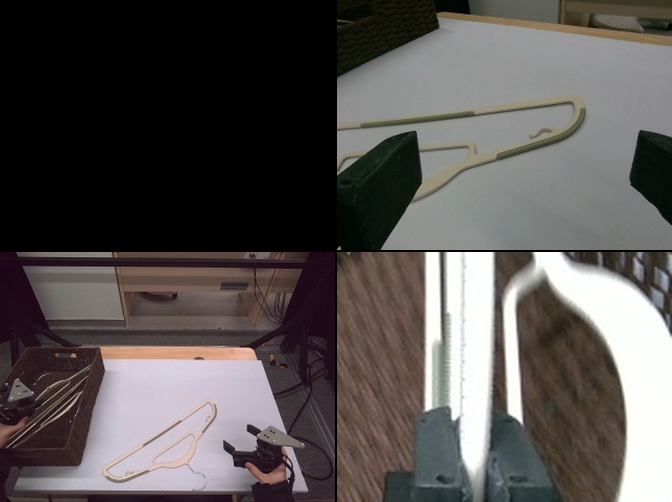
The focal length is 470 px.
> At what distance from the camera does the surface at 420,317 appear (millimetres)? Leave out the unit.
286
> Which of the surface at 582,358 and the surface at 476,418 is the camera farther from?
surface at 582,358
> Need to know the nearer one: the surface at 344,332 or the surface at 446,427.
surface at 446,427
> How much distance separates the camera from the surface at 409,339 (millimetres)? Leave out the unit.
280
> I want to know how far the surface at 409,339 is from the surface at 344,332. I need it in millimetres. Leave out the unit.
47
